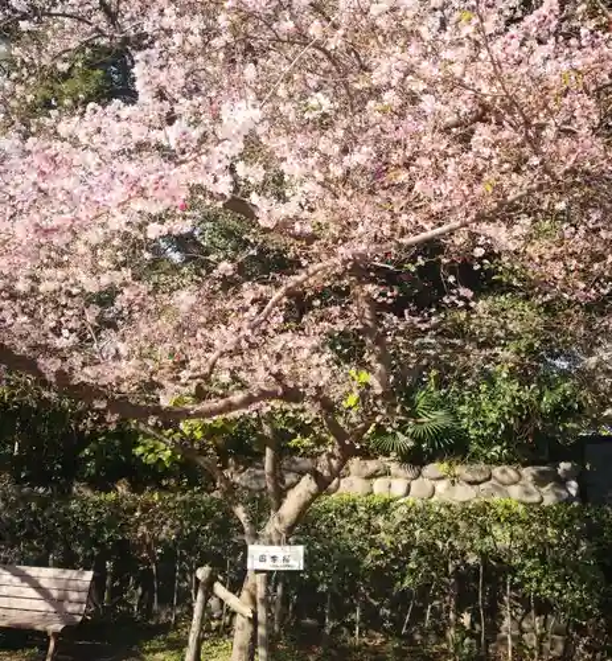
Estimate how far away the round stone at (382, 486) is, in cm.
685.9
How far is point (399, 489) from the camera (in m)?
6.81
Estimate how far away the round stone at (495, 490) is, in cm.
667.4
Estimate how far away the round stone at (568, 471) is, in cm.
684.4
